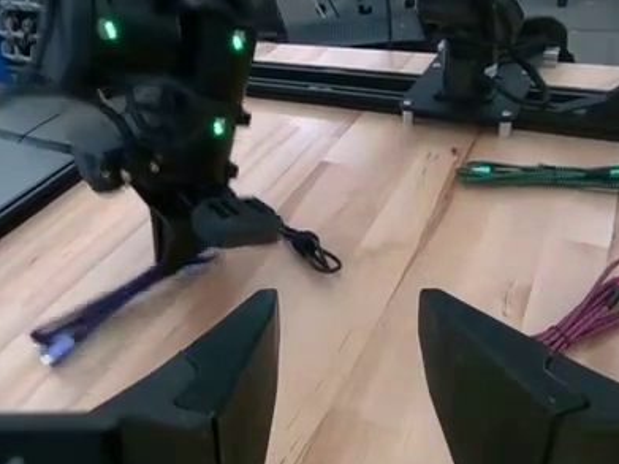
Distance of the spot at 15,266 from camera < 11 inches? No.
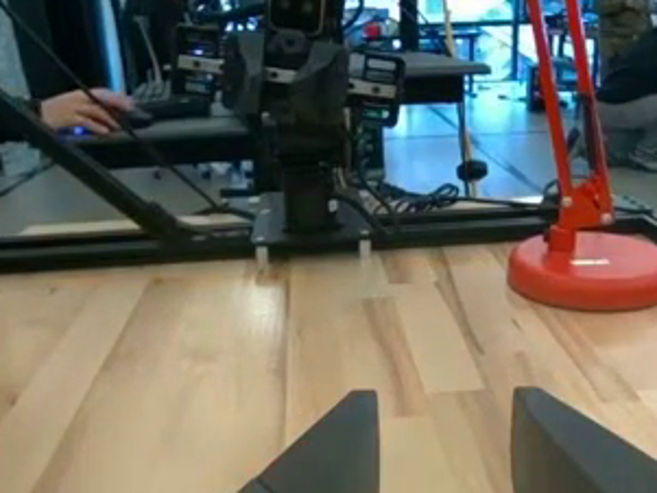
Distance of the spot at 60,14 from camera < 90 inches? No.
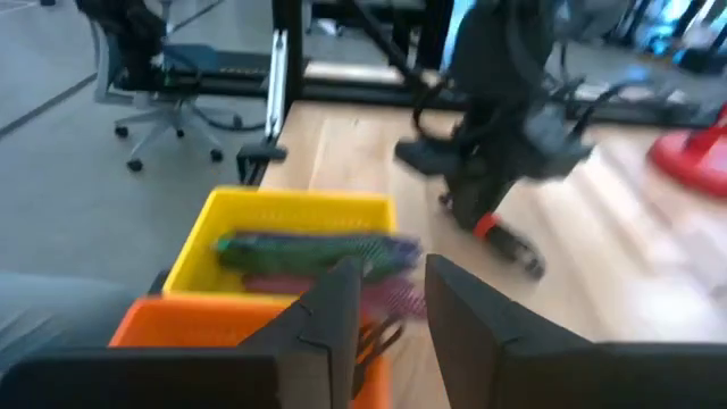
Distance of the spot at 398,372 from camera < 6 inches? No.
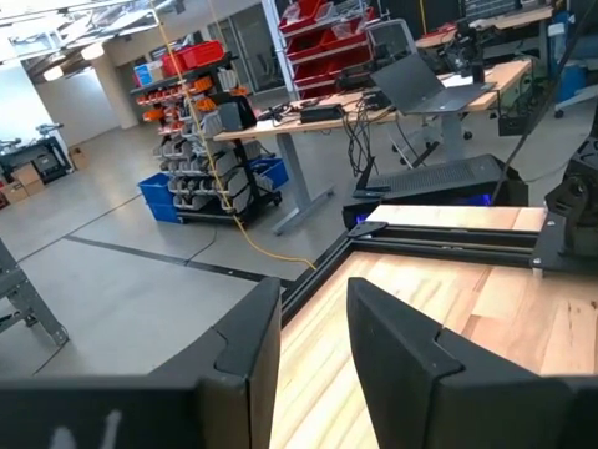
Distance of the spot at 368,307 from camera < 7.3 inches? Yes.
